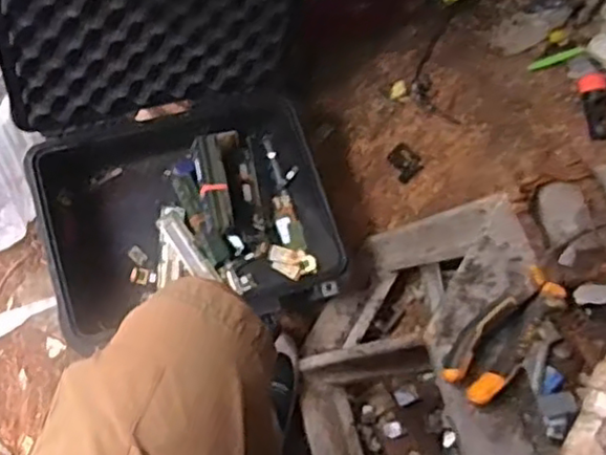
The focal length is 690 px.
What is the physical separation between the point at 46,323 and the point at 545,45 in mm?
876

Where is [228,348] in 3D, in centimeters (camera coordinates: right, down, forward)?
(-5.3, 8.2, 46.9)

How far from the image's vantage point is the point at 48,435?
0.464 m

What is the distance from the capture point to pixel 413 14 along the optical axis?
114.4cm

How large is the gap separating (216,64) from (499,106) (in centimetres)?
47.8

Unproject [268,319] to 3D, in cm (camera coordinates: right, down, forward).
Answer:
(-4.6, 11.2, 85.9)

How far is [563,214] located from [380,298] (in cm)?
32.7

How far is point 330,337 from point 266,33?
0.406m

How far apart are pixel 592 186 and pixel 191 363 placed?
411 mm

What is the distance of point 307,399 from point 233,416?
0.459 meters

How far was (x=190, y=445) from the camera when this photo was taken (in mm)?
448

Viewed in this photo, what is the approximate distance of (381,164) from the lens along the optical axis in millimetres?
1062

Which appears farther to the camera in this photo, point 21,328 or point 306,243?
point 306,243

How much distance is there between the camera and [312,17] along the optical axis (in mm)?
1094

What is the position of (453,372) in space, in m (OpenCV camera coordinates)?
(0.114, 0.115, 0.594)

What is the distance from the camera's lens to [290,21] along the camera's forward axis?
0.851 metres

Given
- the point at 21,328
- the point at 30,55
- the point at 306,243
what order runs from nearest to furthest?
the point at 30,55
the point at 21,328
the point at 306,243

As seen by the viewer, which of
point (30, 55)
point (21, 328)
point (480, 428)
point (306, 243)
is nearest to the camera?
point (480, 428)

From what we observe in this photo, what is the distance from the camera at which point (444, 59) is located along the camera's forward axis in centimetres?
113.8

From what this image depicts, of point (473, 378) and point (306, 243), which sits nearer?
point (473, 378)

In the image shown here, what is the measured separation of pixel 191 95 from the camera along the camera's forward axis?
892mm

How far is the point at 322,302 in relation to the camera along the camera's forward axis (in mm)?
965
